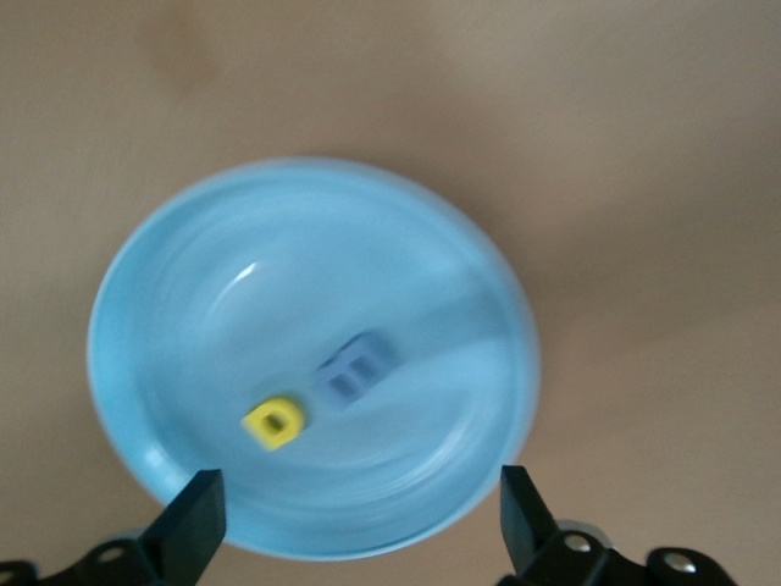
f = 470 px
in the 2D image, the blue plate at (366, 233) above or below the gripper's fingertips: above
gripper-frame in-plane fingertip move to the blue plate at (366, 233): left: 2 mm / up: 86 mm
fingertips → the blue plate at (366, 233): 99 mm
